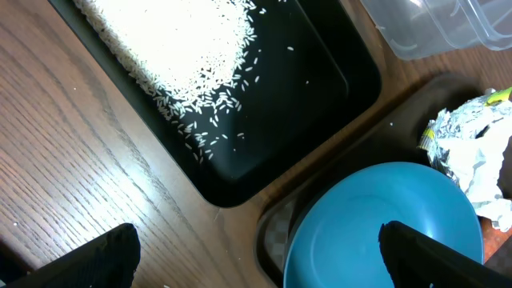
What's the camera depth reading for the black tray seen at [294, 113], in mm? 255 mm
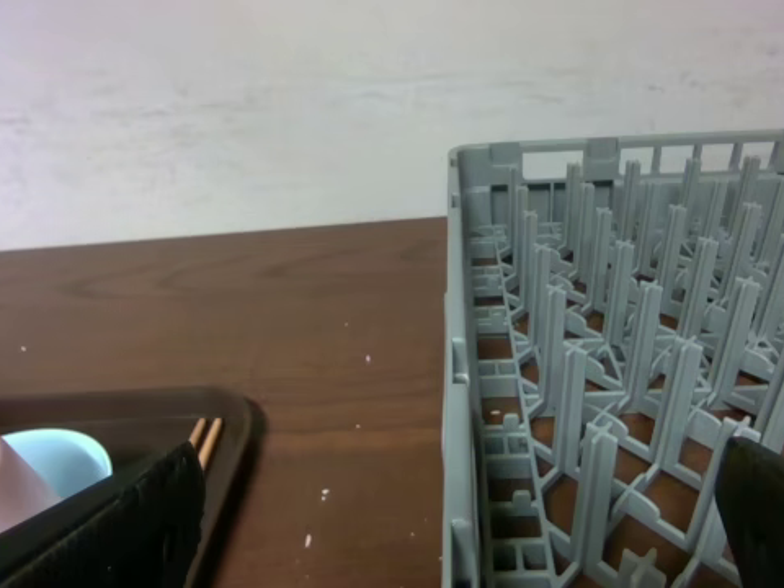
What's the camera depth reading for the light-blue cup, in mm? 271 mm
